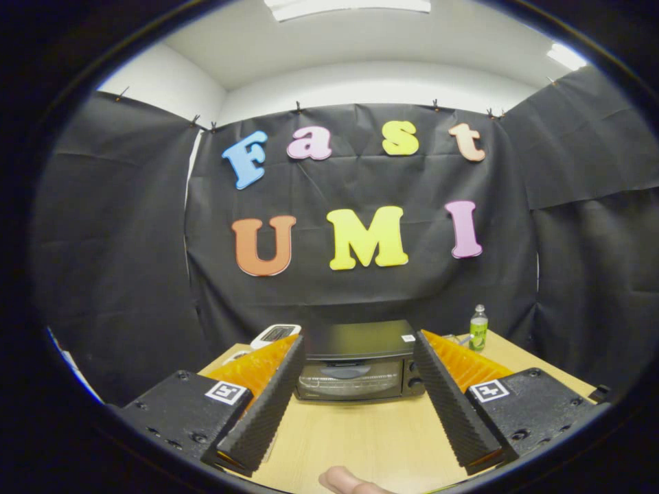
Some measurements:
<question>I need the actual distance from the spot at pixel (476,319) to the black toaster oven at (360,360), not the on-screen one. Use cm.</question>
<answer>Around 42.4 centimetres.</answer>
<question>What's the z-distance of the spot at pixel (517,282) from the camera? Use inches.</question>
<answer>Around 32.0 inches.</answer>
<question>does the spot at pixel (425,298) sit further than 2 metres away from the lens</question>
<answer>No.</answer>
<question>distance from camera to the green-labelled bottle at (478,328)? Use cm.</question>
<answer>Around 54.0 centimetres.</answer>
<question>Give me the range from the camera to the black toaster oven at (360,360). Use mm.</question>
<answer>Around 398 millimetres.</answer>
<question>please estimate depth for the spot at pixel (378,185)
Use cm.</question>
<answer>Around 105.6 centimetres.</answer>
